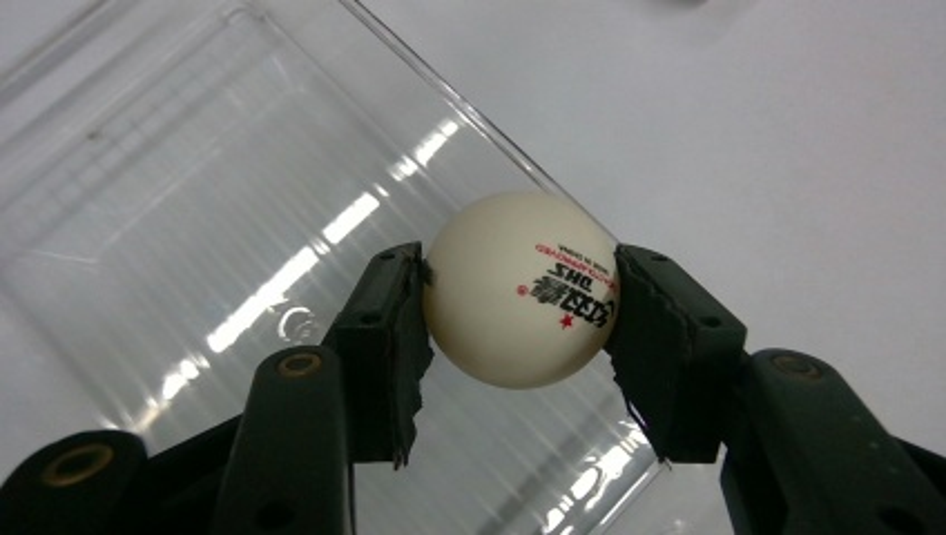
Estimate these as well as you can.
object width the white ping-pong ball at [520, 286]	1.5 inches.
